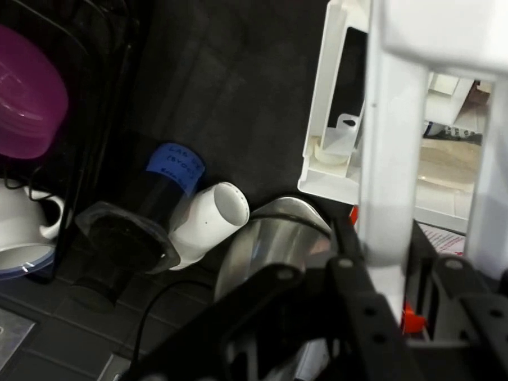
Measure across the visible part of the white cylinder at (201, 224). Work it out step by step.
Actual size ≈ 5.3 cm
Endpoints: (188, 208), (217, 245)
Size in pixels = √((217 − 188)² + (245 − 208)²) = 47 px
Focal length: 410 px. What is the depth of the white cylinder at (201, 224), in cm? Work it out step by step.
Distance from the camera = focal length × actual size / size in pixels = 410 × 5.3 / 47 = 46.2 cm
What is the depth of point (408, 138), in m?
0.130
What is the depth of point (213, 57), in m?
0.369
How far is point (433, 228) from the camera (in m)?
0.424
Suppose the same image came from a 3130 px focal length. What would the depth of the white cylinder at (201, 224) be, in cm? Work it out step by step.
Distance from the camera = focal length × actual size / size in pixels = 3130 × 5.3 / 47 = 353.0 cm
